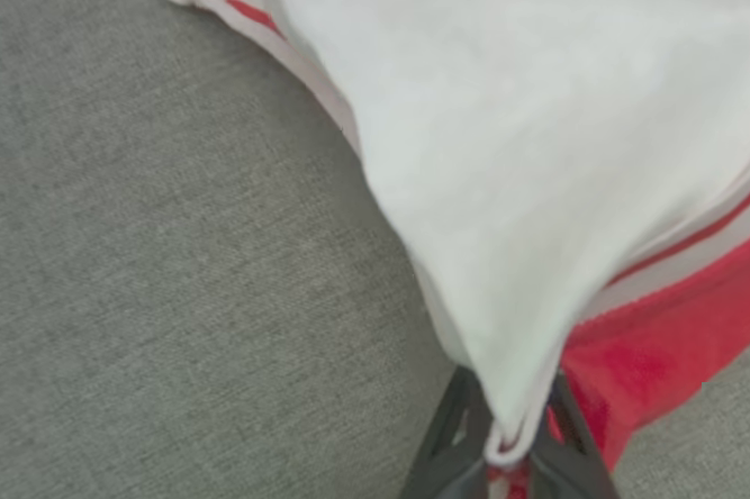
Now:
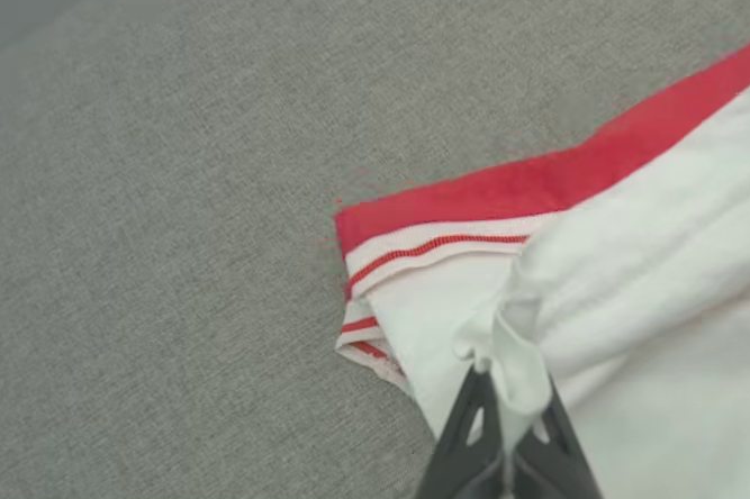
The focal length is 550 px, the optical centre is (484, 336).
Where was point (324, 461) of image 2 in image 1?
[218, 239]
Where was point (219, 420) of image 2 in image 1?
[69, 165]
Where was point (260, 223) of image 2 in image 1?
out of view
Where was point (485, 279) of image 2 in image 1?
[472, 20]
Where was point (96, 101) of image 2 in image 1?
out of view
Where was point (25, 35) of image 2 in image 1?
out of view
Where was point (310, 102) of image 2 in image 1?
out of view
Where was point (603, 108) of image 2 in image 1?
out of view
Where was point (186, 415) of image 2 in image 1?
[18, 151]
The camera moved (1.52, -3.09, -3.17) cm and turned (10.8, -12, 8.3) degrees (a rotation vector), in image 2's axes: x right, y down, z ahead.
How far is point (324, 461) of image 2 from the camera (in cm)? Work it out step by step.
Same point in image 1: (218, 239)
Lens distortion: small
Corrected for the turn = (218, 239) rotated by (-10.8, 12, -8.3) degrees = (348, 375)
Parallax in y = 375 - 461 = -86 px
Pixels from centre = 375 - 336 = 39 px
Depth = (focal length * move down - pixels from centre * move ahead) / parallax = (550 * (-3.09) - 39 * (-3.17)) / (-86) = (-1699.5 - (-123.63)) / (-86) = -1575.87 / (-86) = 18.3 cm
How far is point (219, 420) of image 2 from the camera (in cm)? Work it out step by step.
Same point in image 1: (69, 165)
Lens distortion: too large to triangulate
Estimated depth: about 18.7 cm
